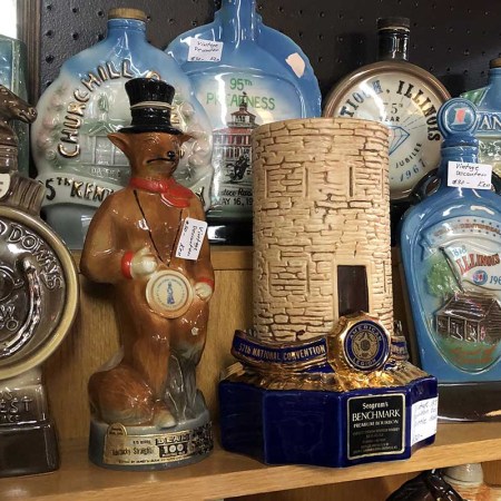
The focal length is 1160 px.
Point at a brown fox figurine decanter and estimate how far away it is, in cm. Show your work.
Location: (151, 298)
Endpoints: (151, 81), (151, 465)
Apparent size = 465 − 81 = 384 px
True size ≈ 33.9 cm
Distance = focal length × true size ÷ apparent size = 1160 × 33.9 ÷ 384 = 102.4 cm
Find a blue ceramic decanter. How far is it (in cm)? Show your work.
Location: (105, 114)
Endpoints: (53, 227), (145, 16)
Apparent size = √((145 − 53)² + (227 − 16)²) = 230 px
True size ≈ 22.6 cm
Distance = focal length × true size ÷ apparent size = 1160 × 22.6 ÷ 230 = 114.0 cm
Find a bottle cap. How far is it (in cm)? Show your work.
Location: (127, 13)
Endpoints: (108, 12), (147, 18)
Apparent size = √((147 − 108)² + (18 − 12)²) = 39 px
True size ≈ 4.0 cm
Distance = focal length × true size ÷ apparent size = 1160 × 4.0 ÷ 39 = 119.0 cm
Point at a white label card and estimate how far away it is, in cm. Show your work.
Location: (424, 420)
Endpoints: (413, 444), (431, 399)
Apparent size = √((431 − 413)² + (444 − 399)²) = 48 px
True size ≈ 4.4 cm
Distance = focal length × true size ÷ apparent size = 1160 × 4.4 ÷ 48 = 106.3 cm
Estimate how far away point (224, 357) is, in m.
1.182
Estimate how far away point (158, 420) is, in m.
1.016
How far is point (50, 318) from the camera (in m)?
1.010
